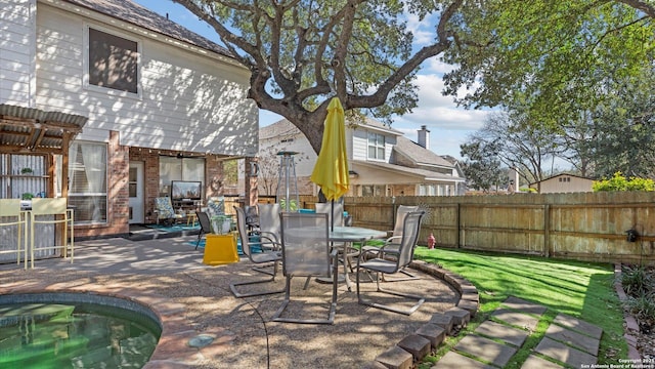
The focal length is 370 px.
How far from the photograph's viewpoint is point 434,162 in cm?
2539

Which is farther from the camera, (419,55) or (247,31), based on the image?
(247,31)

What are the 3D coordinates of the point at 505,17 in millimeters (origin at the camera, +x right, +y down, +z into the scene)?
(4247, -3977, 8891)

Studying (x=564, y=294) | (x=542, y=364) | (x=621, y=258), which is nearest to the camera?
(x=542, y=364)

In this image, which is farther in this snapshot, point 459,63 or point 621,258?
point 459,63

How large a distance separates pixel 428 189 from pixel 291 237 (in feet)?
75.4

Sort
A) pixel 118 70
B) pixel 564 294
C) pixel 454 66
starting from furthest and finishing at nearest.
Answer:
1. pixel 454 66
2. pixel 118 70
3. pixel 564 294

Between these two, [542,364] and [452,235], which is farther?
[452,235]

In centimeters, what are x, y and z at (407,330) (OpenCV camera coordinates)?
(82, 149, 380)

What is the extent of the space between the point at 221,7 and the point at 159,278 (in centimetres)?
1063

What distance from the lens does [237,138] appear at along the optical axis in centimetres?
1377

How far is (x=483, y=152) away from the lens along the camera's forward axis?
31250mm

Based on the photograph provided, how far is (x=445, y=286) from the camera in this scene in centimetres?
559

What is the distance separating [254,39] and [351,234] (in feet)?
37.6

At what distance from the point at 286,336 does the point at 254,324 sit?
0.49 metres

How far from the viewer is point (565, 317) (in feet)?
14.3

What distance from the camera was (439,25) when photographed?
10.9m

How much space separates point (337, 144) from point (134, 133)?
7.84 m

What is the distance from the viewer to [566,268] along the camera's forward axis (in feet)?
26.1

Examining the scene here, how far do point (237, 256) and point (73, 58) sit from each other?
7027mm

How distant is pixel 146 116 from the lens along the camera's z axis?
36.5ft

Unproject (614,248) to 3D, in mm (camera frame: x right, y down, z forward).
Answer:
(6661, 1484, 8625)

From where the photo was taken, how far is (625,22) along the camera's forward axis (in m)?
9.04
